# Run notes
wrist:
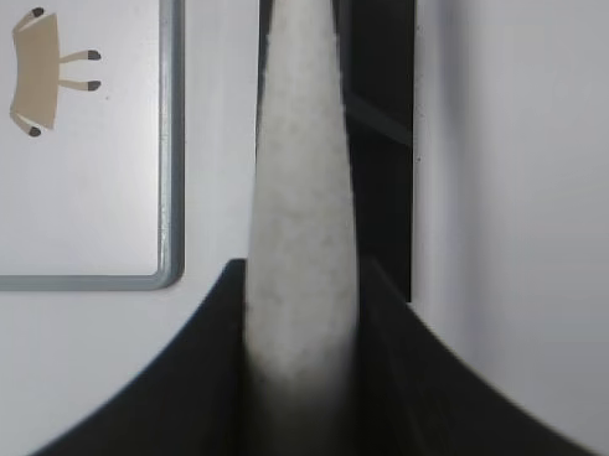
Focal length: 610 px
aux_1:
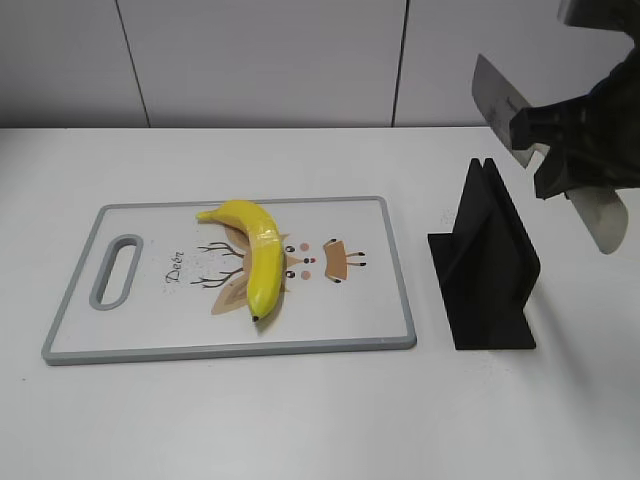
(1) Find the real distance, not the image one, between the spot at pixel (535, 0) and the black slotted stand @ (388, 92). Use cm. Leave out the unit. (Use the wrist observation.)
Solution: 8.4
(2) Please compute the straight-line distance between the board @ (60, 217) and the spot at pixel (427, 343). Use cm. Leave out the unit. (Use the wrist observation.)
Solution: 27.0
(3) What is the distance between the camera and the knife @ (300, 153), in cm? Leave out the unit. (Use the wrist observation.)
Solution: 10.2
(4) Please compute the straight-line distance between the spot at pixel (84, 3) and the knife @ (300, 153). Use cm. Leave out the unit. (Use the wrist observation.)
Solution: 25.9
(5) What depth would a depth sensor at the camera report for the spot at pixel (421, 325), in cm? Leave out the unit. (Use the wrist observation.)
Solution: 9.3
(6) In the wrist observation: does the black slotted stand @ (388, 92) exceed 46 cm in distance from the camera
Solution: nope
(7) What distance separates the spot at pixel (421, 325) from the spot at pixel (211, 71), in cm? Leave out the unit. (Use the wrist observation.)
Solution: 24.6
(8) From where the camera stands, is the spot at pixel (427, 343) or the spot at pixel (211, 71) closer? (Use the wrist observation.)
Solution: spot at pixel (427, 343)
